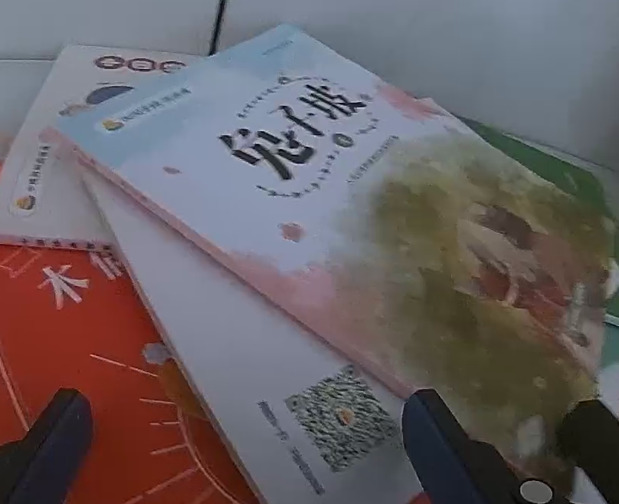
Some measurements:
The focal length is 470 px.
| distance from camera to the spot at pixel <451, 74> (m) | 0.301 |
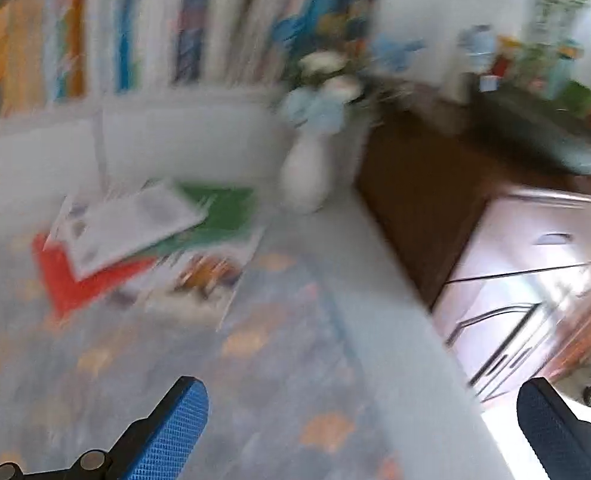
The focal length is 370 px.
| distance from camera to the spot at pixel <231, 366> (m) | 0.407 |
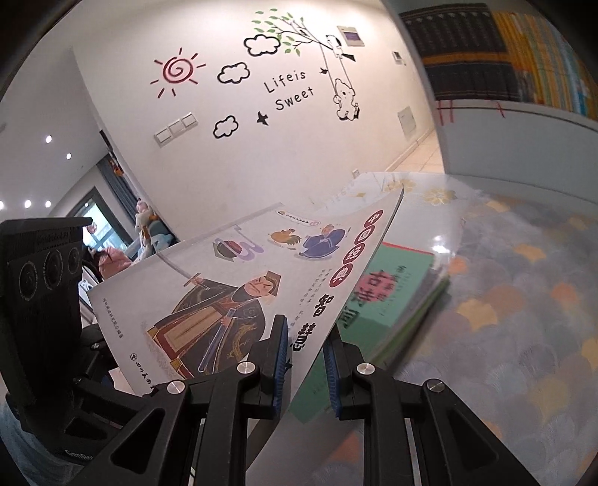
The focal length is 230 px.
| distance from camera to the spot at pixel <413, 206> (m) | 0.404 |
